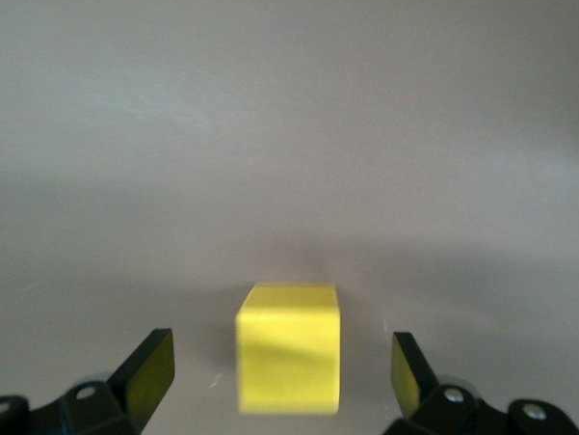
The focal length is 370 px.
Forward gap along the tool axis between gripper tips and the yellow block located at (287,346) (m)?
About 0.015 m, forward only.
